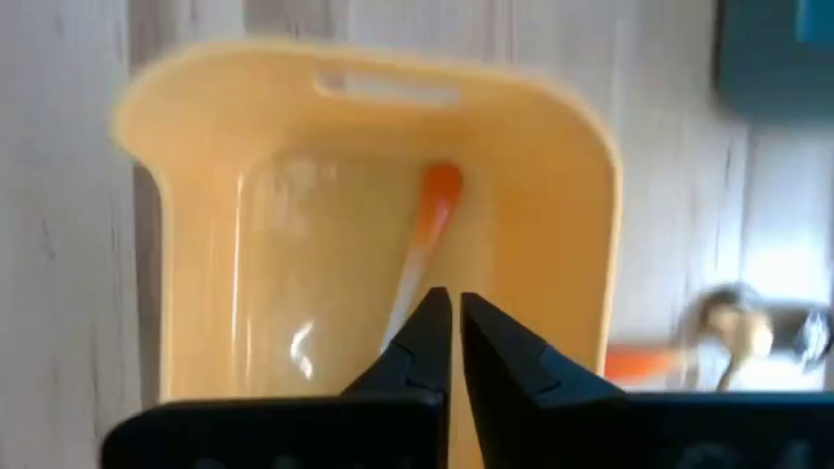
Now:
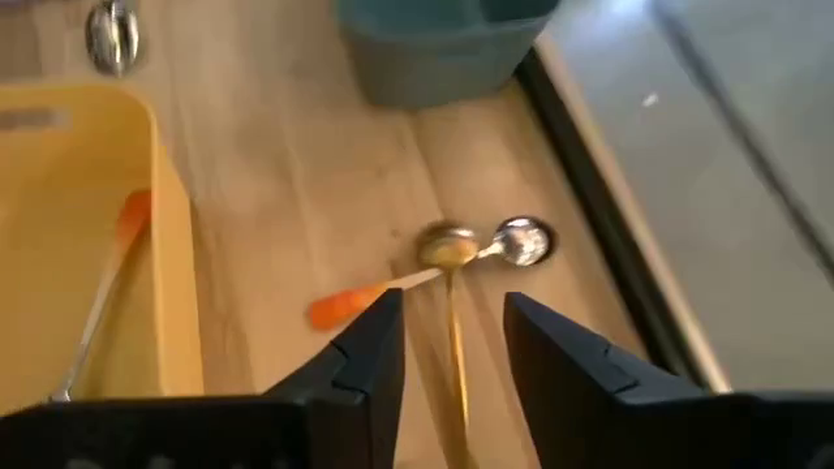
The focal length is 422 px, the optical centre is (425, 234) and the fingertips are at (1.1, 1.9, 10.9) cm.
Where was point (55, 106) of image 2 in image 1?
[456, 94]
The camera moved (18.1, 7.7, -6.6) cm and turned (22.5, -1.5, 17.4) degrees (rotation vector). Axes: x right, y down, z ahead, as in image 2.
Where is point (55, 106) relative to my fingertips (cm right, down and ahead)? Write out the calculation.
Match in image 1: (456, 94)
Lens distortion: small
Corrected for the turn = (456, 94) rotated by (-22.5, 1.5, -17.4) degrees = (449, 258)
Parallax in x = 449 − 55 = 394 px
Pixels from centre = 449 − 425 = 24 px
Depth = (focal length × move right − pixels from centre × move ahead) ÷ parallax = (422 × 18.1 − 24 × (-6.6)) ÷ 394 = (7638.2 − (-158.4)) ÷ 394 = 7796.6 ÷ 394 = 19.8 cm
Right of the camera ≈ -17.7 cm
Down from the camera ≈ -6.1 cm
Offset = (right, down, depth) − fingertips = (-17.7, -6.1, 19.8) − (1.1, 1.9, 10.9) = (-18.8, -8.0, 8.9) cm
Between the fingers? no
